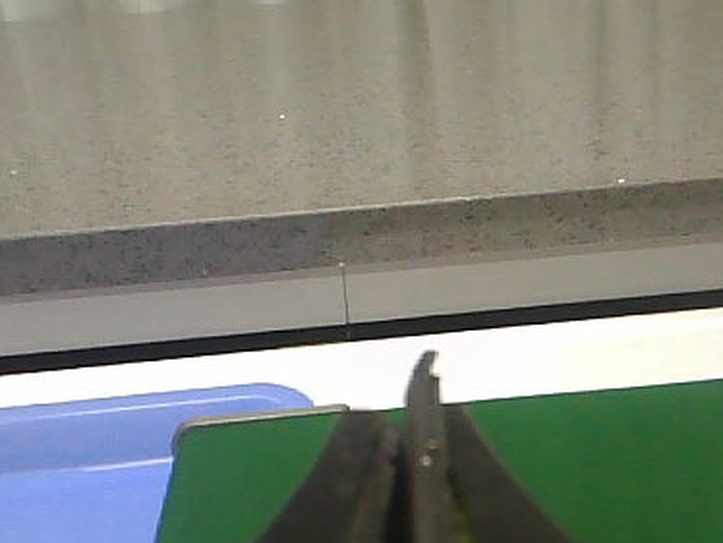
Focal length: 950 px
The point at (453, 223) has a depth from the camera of 58.3 centimeters.
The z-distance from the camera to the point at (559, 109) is 72.2 centimeters.
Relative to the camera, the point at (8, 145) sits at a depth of 72.5 centimeters.
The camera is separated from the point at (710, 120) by 67.4 centimeters.
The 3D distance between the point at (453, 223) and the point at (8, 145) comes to 35.7 centimeters.
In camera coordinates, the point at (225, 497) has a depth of 39.4 centimeters.
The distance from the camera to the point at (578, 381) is 56.2 centimeters.
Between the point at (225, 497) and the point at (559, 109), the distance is 44.5 centimeters.
